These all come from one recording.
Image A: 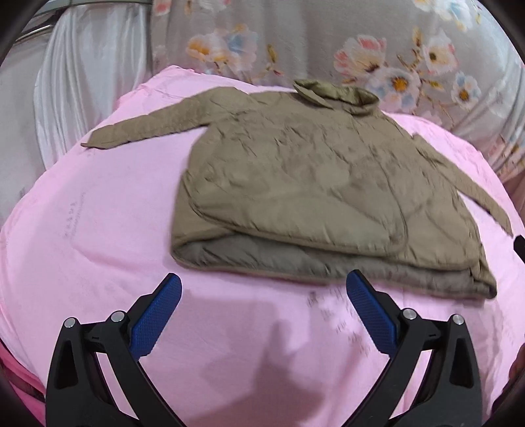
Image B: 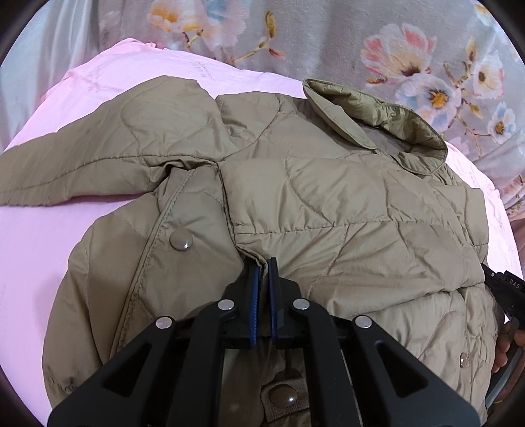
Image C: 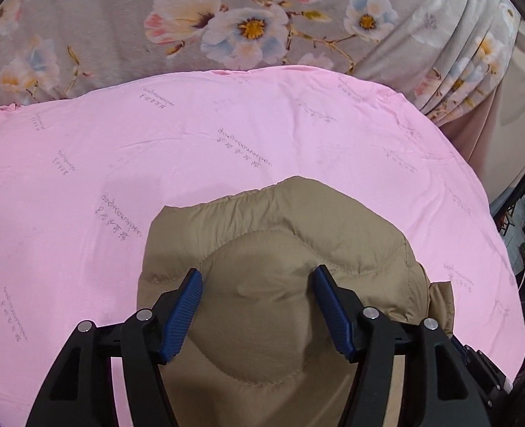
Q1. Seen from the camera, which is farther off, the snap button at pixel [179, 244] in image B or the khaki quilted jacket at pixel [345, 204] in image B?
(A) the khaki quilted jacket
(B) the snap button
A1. (A) the khaki quilted jacket

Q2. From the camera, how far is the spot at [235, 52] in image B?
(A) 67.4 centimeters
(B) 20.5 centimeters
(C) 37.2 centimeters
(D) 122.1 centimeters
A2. (C) 37.2 centimeters

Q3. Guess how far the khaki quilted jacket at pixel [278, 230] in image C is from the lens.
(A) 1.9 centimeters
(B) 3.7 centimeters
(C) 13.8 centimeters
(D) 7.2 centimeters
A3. (C) 13.8 centimeters

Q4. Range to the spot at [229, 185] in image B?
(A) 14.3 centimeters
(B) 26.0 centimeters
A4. (A) 14.3 centimeters

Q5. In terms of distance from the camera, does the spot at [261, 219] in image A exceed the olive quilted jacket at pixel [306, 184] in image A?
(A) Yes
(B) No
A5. (B) No

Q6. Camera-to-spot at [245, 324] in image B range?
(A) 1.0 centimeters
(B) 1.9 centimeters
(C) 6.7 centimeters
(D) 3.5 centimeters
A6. (C) 6.7 centimeters

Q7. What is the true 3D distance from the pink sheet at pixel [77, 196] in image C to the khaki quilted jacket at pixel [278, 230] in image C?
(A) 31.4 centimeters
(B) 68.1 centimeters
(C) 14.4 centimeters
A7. (A) 31.4 centimeters

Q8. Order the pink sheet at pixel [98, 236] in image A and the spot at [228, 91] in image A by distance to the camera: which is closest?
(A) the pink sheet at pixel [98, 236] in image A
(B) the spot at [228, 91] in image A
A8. (A) the pink sheet at pixel [98, 236] in image A

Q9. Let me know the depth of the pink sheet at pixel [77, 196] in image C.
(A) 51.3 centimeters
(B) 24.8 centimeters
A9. (B) 24.8 centimeters

